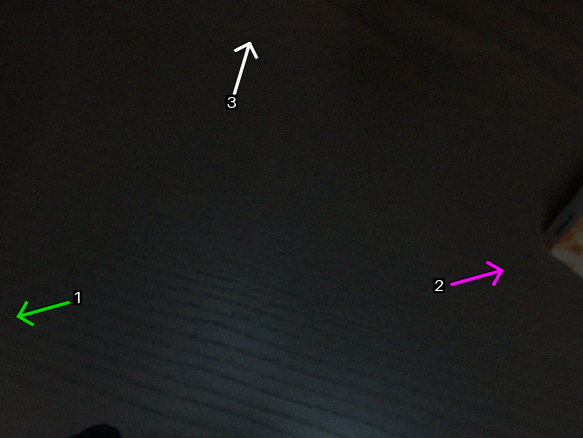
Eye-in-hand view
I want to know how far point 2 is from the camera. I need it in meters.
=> 0.26 m.
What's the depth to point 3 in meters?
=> 0.26 m.
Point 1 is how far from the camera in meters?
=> 0.29 m.
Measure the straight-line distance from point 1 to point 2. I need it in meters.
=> 0.21 m.
